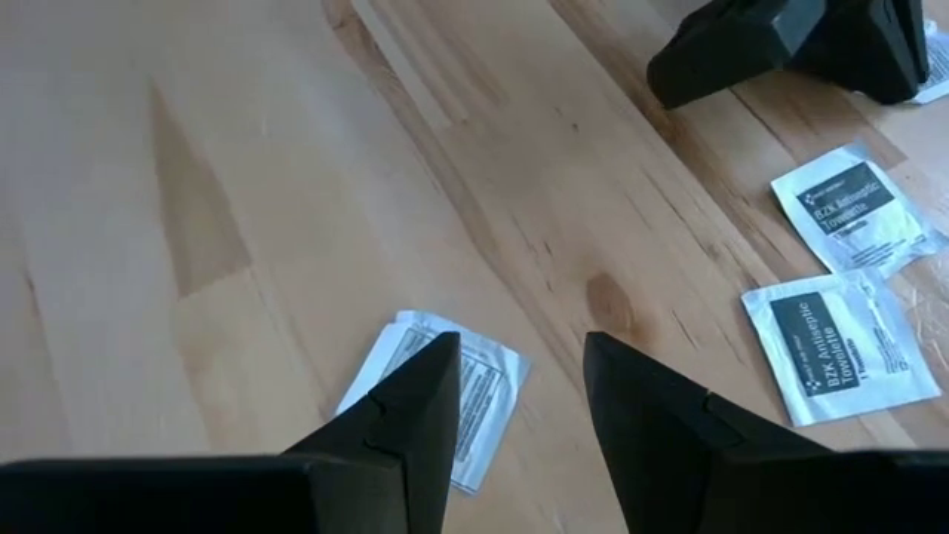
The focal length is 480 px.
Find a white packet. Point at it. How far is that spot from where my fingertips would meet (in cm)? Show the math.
Where the fingertips would meet: at (530, 349), depth ≈ 10.9 cm
White packet: at (835, 333), depth ≈ 17.9 cm
Ahead = object depth − fingertip depth = 17.9 − 10.9 = 7.0 cm
Right of the fingertips ≈ 12.2 cm
Down from the fingertips ≈ 0.6 cm
Distance = √(ahead² + right² + down²) = √(7.0² + 12.2² + 0.6²) = 14.1 cm
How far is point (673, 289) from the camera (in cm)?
18.8
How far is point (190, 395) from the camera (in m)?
0.176
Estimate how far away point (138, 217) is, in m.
0.202
